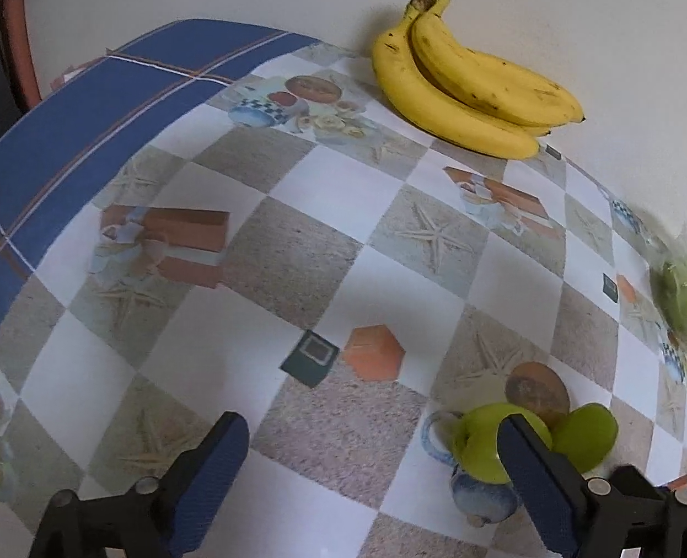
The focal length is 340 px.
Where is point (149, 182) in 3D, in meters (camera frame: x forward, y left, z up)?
(0.191, 0.128, 0.067)

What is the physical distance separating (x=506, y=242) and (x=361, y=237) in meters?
0.10

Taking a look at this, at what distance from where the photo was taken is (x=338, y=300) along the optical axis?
171 millimetres

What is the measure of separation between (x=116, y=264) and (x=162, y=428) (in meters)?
0.10

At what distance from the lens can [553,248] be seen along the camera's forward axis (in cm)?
21.9

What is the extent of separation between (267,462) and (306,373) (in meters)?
0.04

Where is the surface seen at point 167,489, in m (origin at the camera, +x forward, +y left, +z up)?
(0.064, 0.045, -0.050)

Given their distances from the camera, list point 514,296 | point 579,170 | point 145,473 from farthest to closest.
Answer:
point 579,170 > point 514,296 > point 145,473

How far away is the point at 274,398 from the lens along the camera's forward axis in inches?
5.64

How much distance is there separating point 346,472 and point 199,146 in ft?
0.73

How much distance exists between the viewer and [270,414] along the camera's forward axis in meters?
0.14

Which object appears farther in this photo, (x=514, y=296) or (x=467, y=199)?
(x=467, y=199)

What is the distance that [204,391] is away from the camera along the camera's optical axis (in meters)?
0.14

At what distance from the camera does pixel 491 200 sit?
0.753 ft

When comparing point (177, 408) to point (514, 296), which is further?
point (514, 296)

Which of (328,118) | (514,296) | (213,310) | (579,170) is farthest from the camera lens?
(579,170)

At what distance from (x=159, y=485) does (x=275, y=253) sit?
131mm

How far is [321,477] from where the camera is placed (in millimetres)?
129

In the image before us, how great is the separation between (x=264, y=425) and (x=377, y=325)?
0.241 ft

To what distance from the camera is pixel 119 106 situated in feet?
0.76

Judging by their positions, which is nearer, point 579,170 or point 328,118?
point 328,118

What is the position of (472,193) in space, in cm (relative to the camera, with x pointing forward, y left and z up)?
(22.8, -9.2, 6.4)

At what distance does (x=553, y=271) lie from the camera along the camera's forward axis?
0.680 ft
